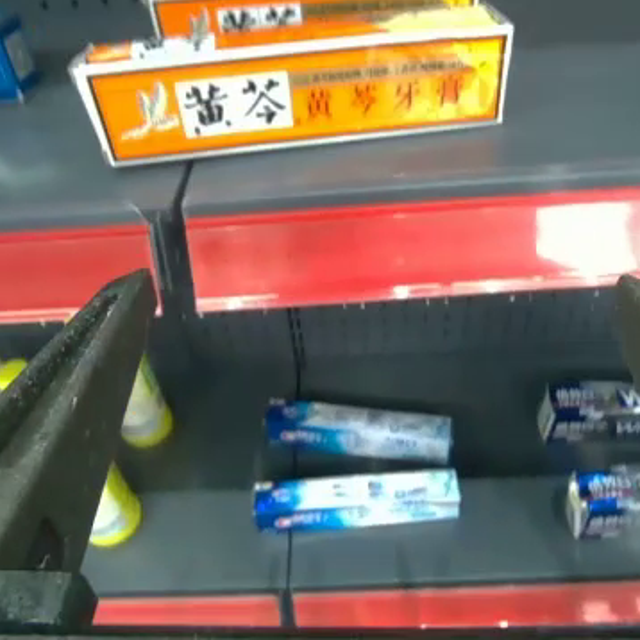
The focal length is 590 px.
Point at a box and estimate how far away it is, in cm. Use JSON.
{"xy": [186, 101], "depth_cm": 25.2}
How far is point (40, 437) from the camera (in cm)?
8.4
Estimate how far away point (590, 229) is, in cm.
23.6
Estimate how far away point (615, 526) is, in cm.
54.0
